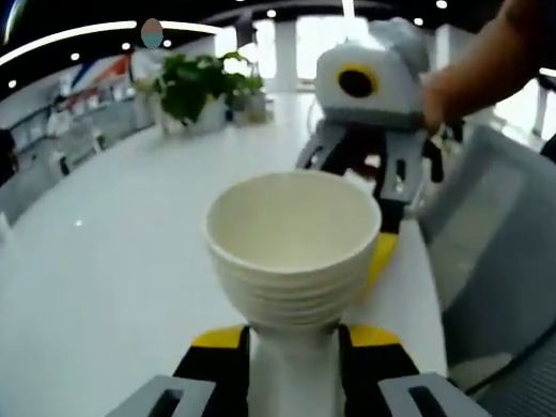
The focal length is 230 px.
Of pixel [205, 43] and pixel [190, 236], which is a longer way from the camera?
Pixel [205, 43]
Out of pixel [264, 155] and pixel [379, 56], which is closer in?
Pixel [379, 56]
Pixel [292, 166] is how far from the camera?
16.6 inches
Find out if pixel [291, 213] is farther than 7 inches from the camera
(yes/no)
No
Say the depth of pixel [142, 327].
6.3 inches
